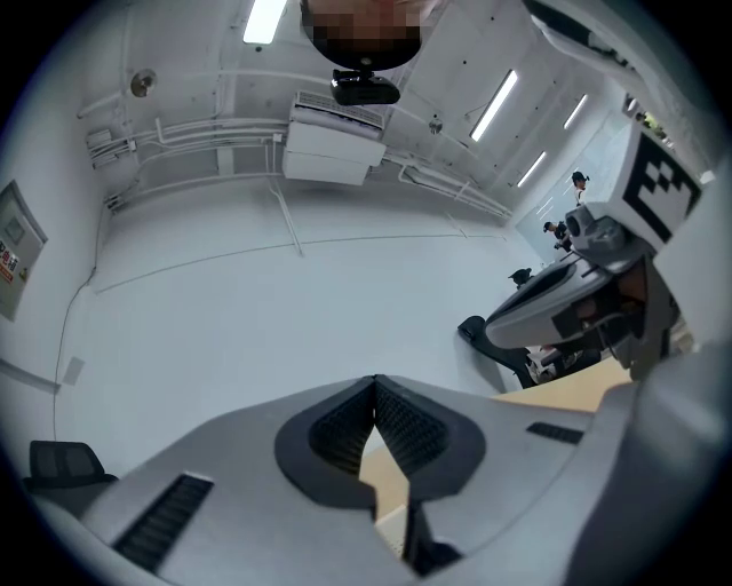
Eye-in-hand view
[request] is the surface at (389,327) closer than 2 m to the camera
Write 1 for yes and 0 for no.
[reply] 1
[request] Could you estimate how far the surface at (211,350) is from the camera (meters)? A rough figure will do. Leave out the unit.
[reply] 0.63
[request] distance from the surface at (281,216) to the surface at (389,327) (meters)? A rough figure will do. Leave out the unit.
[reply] 1.19
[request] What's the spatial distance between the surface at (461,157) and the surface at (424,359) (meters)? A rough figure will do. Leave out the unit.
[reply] 3.84
